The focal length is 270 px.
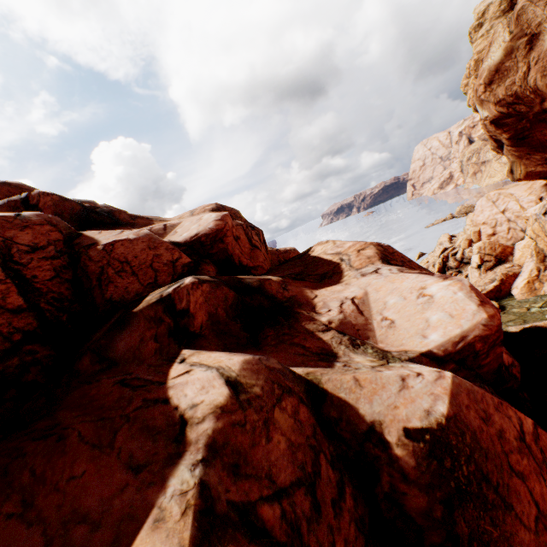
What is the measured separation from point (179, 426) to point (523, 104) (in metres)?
31.8

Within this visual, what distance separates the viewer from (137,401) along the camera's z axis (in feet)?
22.6

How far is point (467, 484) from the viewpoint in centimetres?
649

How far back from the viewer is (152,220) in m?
24.9

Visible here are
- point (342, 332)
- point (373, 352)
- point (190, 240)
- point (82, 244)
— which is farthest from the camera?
point (190, 240)

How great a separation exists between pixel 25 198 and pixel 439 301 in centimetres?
2572

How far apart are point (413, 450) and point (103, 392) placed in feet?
27.6

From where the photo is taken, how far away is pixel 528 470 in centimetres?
733

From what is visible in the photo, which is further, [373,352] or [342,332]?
[342,332]

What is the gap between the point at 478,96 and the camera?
24000 millimetres

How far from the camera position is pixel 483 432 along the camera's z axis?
7348mm

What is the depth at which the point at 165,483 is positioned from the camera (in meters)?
4.90

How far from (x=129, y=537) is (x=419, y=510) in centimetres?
636

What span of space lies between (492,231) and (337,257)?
31.3 meters

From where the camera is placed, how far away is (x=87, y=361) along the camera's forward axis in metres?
9.73

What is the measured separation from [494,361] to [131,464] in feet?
43.8

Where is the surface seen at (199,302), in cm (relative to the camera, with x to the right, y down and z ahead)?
(-314, 122, 1162)

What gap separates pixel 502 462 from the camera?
7090 millimetres

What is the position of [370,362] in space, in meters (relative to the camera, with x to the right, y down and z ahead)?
(3.51, 3.23, 9.90)

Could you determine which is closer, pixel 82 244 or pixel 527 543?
pixel 527 543

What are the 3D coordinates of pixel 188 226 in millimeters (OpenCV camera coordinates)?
(-6306, -3454, 20281)

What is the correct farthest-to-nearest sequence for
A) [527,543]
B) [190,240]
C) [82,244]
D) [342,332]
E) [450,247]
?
[450,247], [190,240], [82,244], [342,332], [527,543]

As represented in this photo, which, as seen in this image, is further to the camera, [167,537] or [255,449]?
[255,449]
